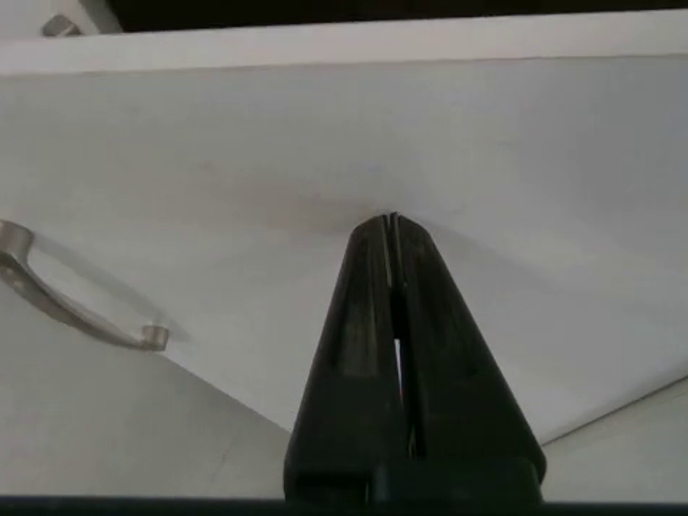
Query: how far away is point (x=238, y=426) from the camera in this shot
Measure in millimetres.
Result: 893 mm
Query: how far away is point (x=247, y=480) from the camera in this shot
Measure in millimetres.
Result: 844 mm
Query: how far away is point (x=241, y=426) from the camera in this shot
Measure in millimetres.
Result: 891 mm
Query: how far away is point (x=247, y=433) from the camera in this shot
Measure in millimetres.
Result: 877 mm
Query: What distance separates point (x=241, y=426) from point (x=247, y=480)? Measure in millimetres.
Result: 97 mm
